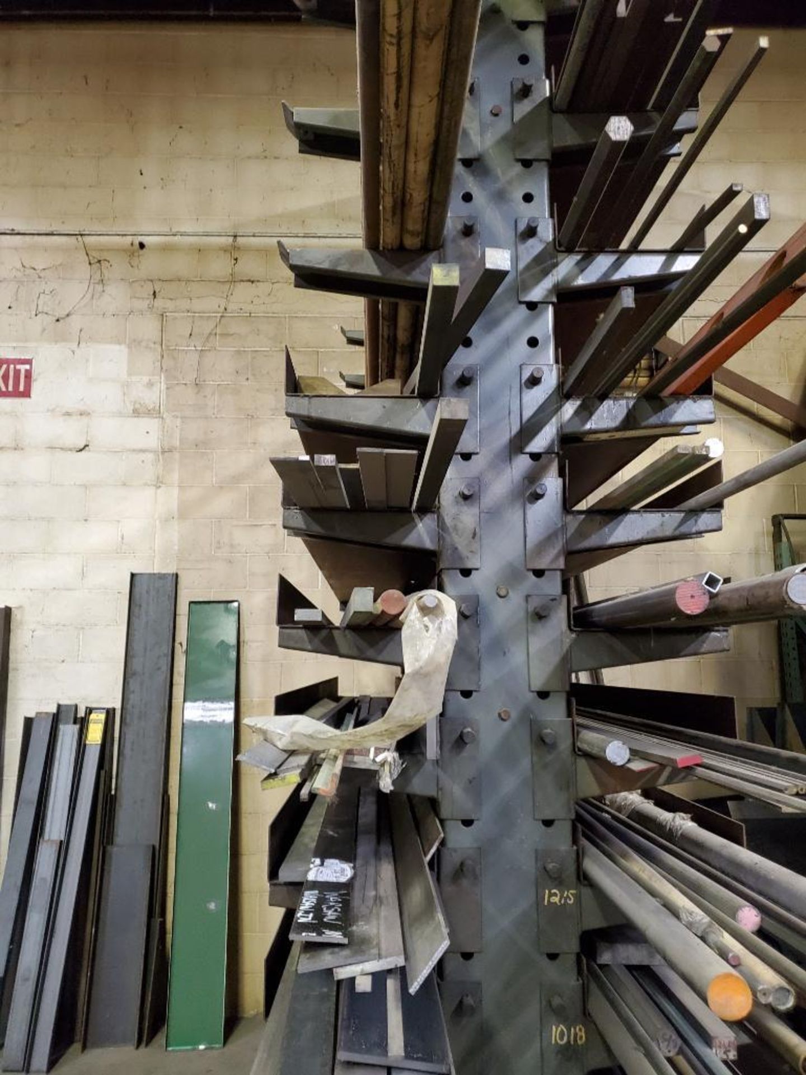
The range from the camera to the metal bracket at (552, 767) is 213.3 centimeters.
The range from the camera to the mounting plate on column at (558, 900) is 209.5 centimeters.
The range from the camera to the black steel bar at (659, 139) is 192.9 centimeters.
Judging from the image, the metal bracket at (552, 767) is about 25.1 centimeters long.
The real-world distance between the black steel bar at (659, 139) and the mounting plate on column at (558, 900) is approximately 178.1 centimeters.
